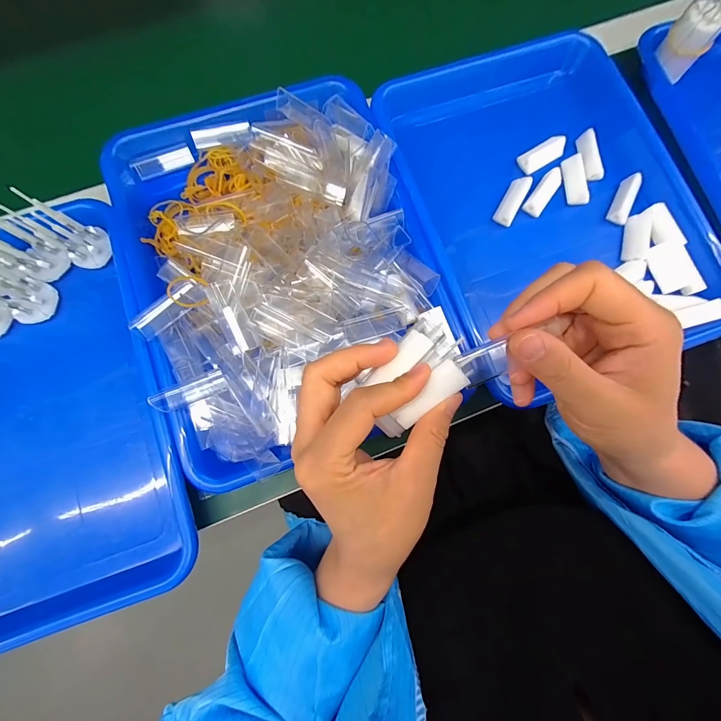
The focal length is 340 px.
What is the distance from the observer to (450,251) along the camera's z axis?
324 mm

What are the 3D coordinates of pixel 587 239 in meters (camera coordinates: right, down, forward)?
(0.225, -0.119, 0.337)

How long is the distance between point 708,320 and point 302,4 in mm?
1598

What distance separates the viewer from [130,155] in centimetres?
30.9

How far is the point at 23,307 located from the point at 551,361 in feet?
1.312

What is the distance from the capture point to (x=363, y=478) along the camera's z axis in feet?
0.548

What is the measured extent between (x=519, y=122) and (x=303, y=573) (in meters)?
0.466

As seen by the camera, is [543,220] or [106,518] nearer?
[106,518]

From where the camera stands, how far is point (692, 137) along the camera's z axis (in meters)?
0.480

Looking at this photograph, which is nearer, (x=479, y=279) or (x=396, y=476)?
(x=396, y=476)

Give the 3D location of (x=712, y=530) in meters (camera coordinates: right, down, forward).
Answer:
(0.203, 0.098, 0.196)

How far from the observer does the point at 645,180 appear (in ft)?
1.093

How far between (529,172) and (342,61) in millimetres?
1327

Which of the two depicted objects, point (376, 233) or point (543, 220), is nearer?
point (376, 233)

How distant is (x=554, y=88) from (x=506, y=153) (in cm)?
9.2

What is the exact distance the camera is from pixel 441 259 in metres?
0.297

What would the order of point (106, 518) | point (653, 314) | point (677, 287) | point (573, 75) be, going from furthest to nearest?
1. point (573, 75)
2. point (677, 287)
3. point (106, 518)
4. point (653, 314)

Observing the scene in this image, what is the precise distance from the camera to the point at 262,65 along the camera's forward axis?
121.4 cm

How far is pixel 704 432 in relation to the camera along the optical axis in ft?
0.757

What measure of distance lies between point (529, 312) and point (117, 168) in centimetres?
36.4

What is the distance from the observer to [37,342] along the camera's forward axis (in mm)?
301

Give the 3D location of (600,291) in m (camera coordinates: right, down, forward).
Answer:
(0.111, -0.032, 0.157)

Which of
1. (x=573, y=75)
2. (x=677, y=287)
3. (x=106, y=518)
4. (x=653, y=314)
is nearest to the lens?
(x=653, y=314)
